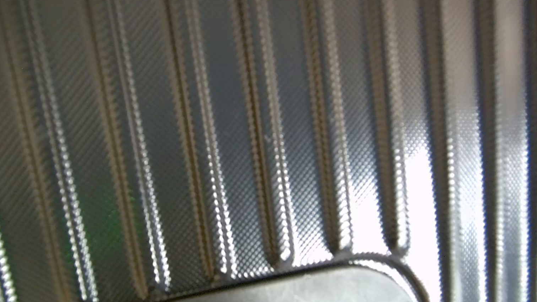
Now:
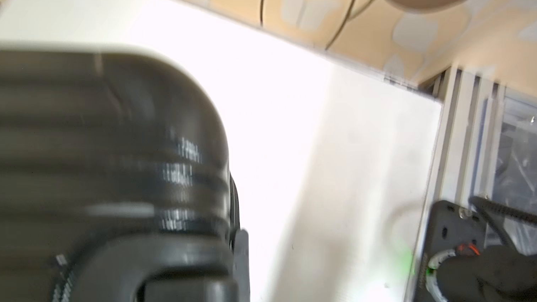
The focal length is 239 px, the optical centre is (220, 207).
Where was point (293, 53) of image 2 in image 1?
out of view
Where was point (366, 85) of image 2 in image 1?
out of view
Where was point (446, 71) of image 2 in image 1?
out of view
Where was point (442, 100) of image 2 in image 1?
out of view
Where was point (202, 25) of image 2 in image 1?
out of view
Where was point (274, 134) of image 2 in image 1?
out of view
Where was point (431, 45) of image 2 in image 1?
out of view
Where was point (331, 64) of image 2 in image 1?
out of view
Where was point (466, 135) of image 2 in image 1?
out of view
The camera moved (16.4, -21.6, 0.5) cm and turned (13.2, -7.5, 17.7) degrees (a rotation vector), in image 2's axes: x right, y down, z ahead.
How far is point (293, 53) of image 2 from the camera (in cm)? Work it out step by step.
In image 1: out of view, so can't triangulate
Estimated depth ≈ 38.0 cm
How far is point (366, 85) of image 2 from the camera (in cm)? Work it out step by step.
In image 1: out of view, so can't triangulate
Estimated depth ≈ 37.3 cm
